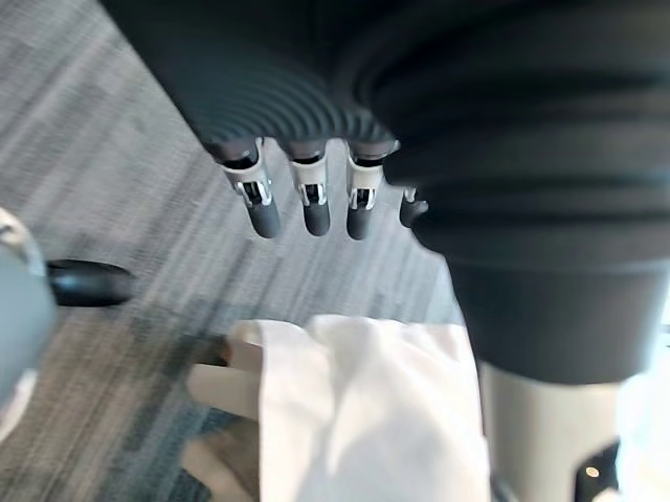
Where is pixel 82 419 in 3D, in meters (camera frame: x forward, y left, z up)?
(0.477, 0.395, -0.240)

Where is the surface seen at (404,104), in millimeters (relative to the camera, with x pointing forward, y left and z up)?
(61, -12, 30)

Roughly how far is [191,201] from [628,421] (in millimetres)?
643

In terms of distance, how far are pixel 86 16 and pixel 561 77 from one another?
77.7 centimetres

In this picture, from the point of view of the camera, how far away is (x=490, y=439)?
0.297 ft

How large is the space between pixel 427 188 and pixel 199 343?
60.4 centimetres

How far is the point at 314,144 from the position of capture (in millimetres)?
132

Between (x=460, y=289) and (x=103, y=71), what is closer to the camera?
(x=460, y=289)

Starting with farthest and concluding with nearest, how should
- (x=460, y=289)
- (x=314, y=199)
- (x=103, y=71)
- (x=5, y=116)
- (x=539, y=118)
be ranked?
(x=103, y=71), (x=5, y=116), (x=314, y=199), (x=460, y=289), (x=539, y=118)

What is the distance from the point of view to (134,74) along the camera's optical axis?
0.562 m

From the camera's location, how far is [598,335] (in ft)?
0.205

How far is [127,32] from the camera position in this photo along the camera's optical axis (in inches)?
2.55

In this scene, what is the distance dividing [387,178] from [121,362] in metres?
0.601

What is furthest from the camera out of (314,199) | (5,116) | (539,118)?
(5,116)

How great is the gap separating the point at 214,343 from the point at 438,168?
0.612 metres

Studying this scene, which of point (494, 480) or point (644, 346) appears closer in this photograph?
point (644, 346)

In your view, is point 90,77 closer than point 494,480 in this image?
No

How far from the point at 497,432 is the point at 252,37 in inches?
4.33

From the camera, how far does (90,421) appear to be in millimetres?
482

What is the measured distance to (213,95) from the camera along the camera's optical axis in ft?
0.259

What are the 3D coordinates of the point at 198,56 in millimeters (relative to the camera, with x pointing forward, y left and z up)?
(68, 31, 44)

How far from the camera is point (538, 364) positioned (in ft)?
0.229

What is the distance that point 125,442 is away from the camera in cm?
50.4
